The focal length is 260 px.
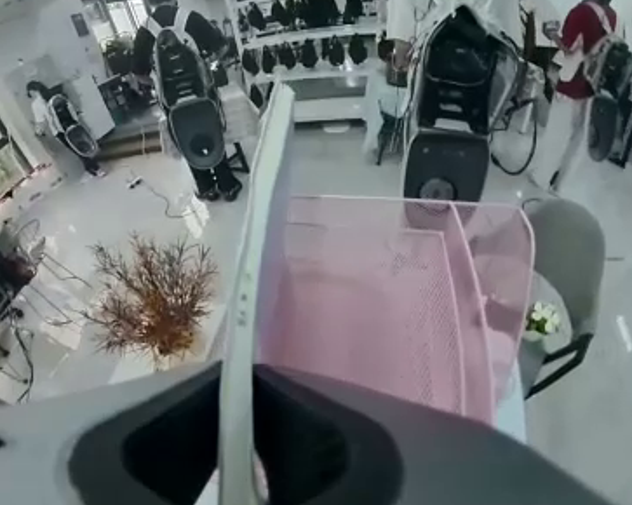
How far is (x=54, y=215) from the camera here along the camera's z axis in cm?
215.7

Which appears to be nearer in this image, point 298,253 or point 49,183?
point 298,253

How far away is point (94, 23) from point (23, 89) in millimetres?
2518

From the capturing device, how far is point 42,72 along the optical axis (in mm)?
1887

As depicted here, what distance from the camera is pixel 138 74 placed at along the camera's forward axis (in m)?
1.317

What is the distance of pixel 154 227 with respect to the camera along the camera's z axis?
198.7 centimetres

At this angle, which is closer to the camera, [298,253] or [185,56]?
[298,253]

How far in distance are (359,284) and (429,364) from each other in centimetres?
11.2

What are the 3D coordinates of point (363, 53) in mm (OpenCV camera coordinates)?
(540, -1875, 2196)

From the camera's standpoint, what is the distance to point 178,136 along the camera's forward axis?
1444 mm

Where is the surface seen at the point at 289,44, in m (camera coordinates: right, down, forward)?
(-0.152, -2.021, 2.156)

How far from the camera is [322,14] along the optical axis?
6.439 feet

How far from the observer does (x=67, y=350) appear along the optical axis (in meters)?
1.270

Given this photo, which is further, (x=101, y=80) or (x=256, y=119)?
(x=101, y=80)

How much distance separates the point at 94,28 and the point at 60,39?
0.976 metres

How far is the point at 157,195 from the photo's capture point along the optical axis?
2.276m

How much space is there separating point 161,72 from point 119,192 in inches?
71.65

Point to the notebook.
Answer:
(248, 317)
